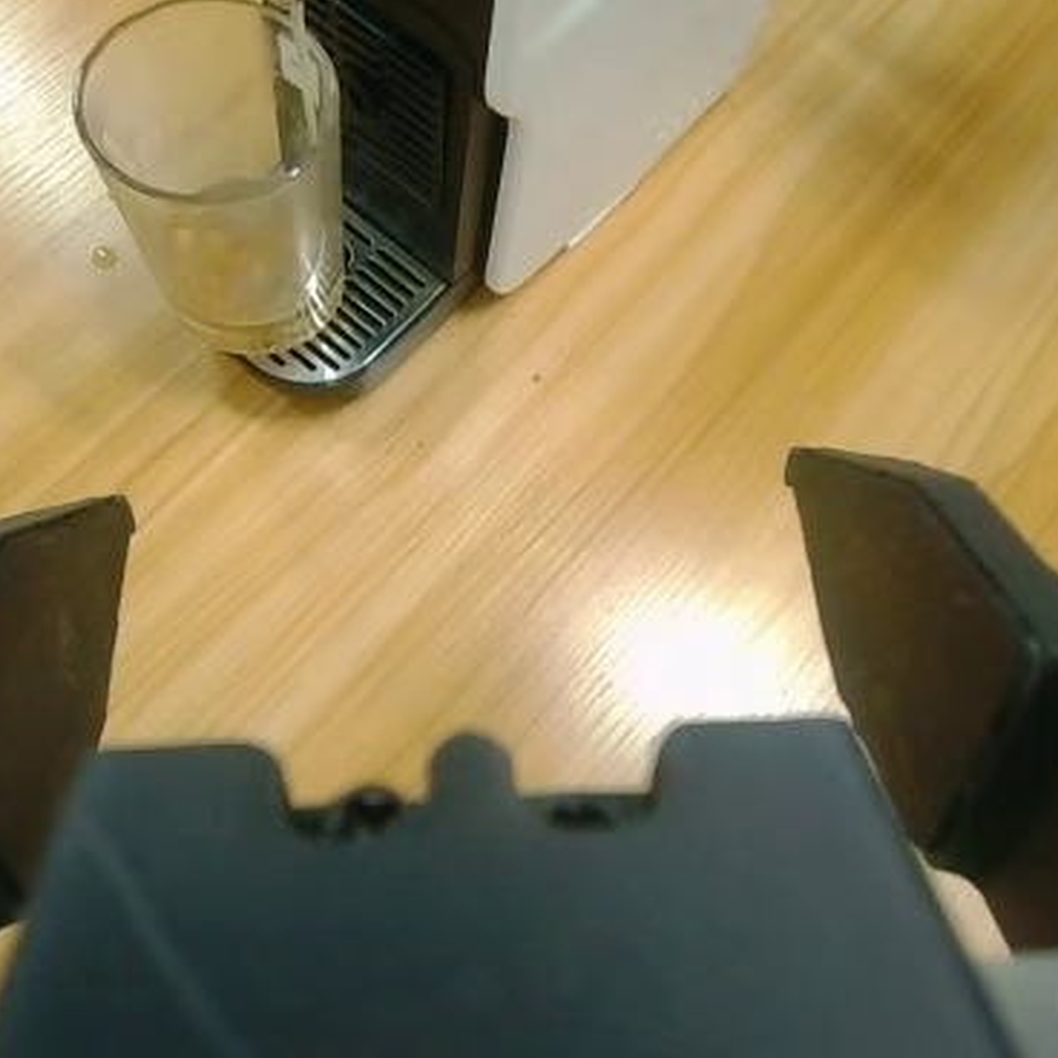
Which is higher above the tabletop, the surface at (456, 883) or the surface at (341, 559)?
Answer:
the surface at (456, 883)
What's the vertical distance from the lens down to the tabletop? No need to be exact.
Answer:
0.30 m
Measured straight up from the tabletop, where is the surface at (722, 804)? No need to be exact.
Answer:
0.25 m
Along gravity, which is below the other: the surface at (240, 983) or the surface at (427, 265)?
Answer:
the surface at (427, 265)
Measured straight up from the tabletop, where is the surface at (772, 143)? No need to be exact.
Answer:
0.00 m
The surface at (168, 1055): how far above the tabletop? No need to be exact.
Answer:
0.25 m
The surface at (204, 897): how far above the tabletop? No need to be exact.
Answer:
0.25 m
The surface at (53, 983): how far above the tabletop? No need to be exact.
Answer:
0.25 m
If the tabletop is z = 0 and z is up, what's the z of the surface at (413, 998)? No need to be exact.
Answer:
0.25 m
